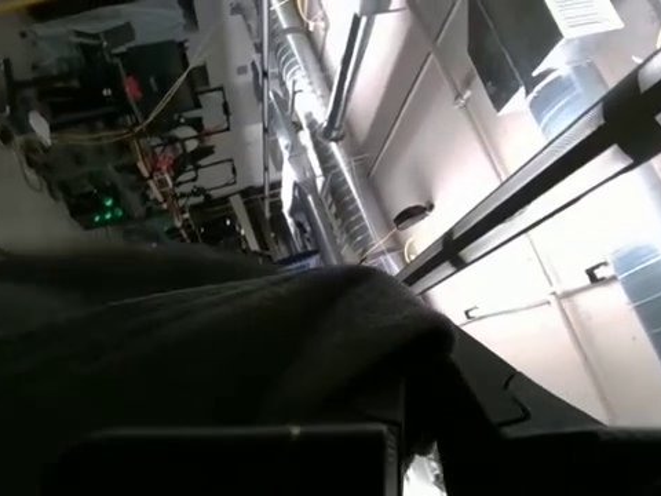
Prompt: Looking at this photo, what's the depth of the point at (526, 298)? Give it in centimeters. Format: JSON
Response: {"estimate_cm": 311.8}

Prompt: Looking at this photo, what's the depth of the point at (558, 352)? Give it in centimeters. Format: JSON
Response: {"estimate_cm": 297.2}

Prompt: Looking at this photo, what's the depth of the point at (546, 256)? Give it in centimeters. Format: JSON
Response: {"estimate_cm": 281.8}

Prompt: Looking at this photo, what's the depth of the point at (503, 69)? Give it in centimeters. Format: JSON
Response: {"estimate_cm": 203.2}

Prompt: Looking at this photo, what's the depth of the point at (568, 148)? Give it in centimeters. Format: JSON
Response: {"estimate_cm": 126.4}

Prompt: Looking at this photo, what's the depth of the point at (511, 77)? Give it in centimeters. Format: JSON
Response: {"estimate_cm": 199.9}

